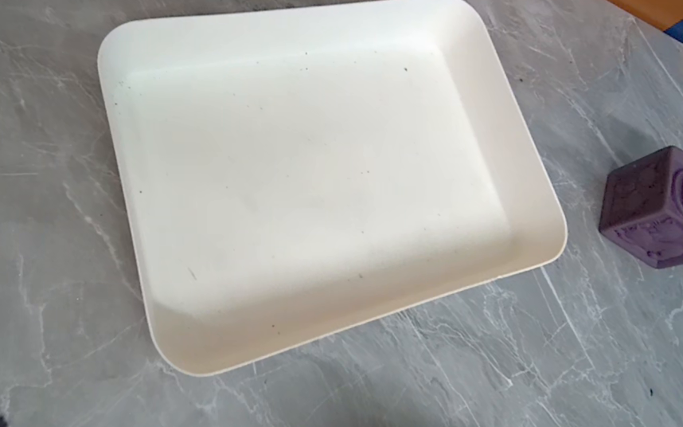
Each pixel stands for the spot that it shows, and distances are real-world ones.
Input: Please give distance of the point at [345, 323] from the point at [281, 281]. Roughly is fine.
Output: 5 centimetres
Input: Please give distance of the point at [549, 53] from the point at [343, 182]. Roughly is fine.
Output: 24 centimetres
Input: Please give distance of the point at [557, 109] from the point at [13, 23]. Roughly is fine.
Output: 41 centimetres
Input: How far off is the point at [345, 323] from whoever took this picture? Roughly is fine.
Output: 31 centimetres
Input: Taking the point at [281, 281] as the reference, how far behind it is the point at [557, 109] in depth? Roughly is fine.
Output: 13 centimetres
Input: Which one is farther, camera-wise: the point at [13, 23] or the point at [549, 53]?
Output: The point at [549, 53]
